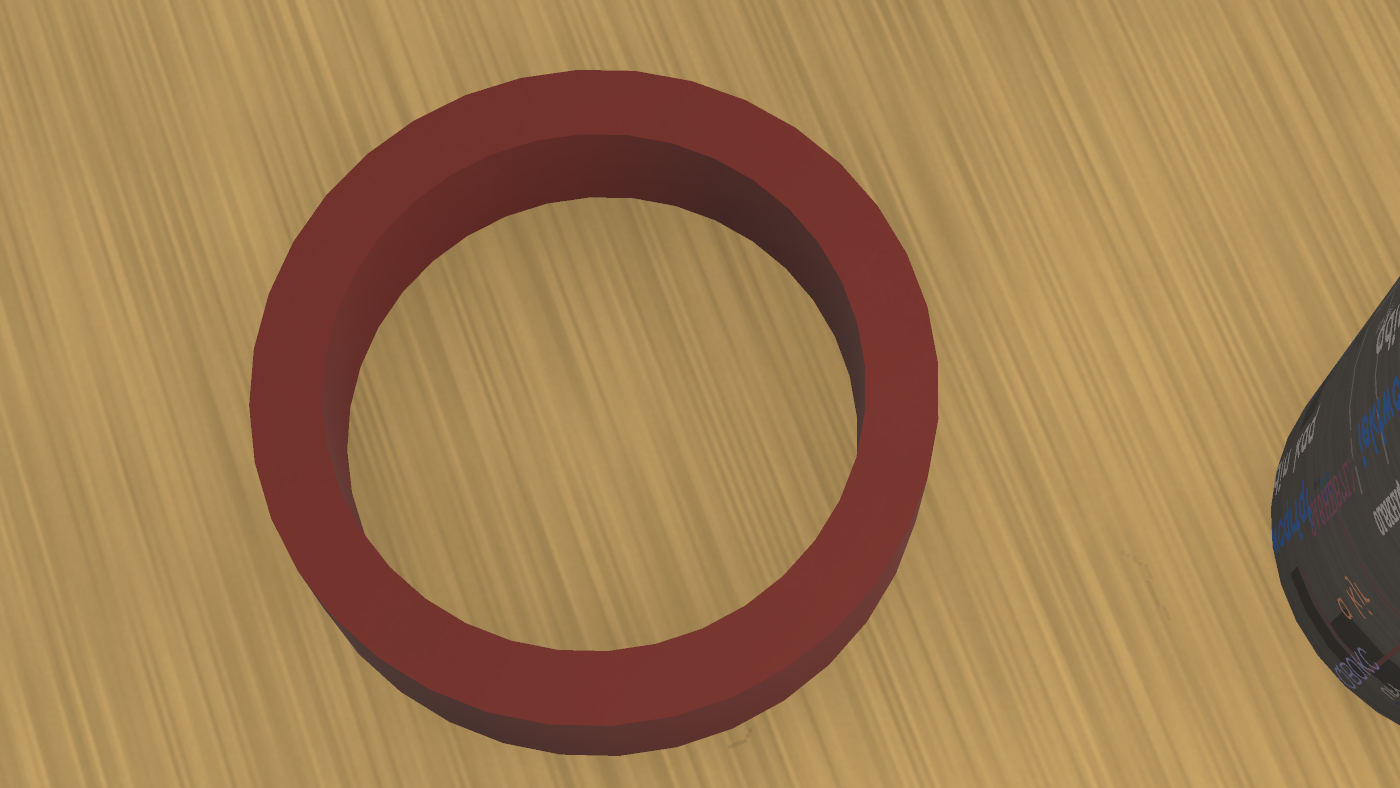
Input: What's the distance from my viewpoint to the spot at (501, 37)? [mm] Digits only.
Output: 393
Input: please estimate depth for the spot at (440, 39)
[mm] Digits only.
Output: 393
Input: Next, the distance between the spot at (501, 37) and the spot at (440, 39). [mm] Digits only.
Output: 10
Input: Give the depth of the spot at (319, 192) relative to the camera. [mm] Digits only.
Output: 385
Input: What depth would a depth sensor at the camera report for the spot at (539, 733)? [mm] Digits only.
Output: 344
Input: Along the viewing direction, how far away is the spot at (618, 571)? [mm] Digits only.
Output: 366
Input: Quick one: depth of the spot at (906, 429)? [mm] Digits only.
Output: 347
